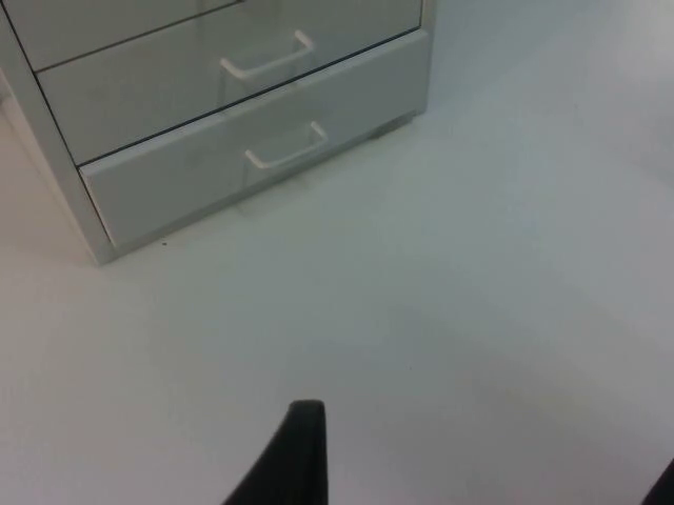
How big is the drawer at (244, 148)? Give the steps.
Actual size ≈ 31.9 cm
Edge pixels: (98, 208), (427, 74)
Apparent size = √((427 - 98)² + (208 - 74)²) = 355 px
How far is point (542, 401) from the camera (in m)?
0.439
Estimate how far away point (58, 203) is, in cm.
57.9
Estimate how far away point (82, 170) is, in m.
0.462
